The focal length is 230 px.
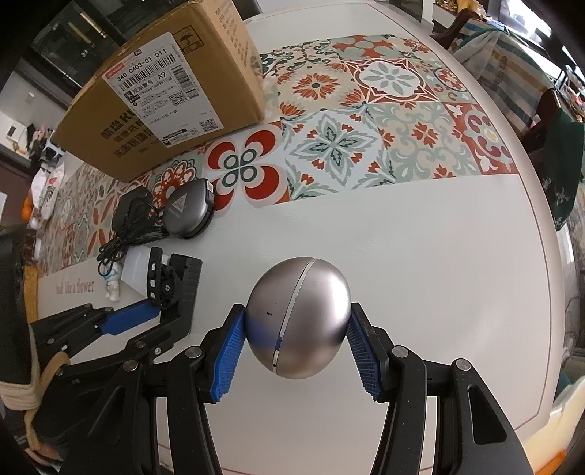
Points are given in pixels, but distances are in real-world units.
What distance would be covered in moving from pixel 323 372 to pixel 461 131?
25.9 centimetres

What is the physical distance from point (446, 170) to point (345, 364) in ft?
0.598

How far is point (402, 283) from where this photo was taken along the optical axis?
5.93 inches

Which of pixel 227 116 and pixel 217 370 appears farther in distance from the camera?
pixel 227 116

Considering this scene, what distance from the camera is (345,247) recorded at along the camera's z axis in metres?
0.166

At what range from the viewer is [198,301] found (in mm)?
185

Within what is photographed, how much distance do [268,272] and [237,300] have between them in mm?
79

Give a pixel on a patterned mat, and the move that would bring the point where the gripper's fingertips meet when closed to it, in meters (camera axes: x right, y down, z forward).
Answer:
(384, 120), offset (0.084, -0.164, 0.051)

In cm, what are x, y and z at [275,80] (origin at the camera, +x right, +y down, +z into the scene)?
(-2.6, -21.8, 22.6)

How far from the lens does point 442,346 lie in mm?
133

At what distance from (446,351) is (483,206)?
4.95 inches

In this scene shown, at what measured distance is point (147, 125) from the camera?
0.166 m

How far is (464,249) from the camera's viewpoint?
14.2 centimetres

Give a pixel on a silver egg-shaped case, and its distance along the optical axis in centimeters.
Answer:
(297, 318), 9.5 centimeters

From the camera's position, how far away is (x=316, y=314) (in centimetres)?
9.5

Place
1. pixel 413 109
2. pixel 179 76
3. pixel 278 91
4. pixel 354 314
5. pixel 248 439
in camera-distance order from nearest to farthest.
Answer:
pixel 354 314, pixel 179 76, pixel 248 439, pixel 413 109, pixel 278 91

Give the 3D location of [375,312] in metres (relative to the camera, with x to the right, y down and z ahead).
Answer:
(0.057, 0.044, 0.151)

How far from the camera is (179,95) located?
14.6 centimetres

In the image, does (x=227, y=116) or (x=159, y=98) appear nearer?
(x=159, y=98)
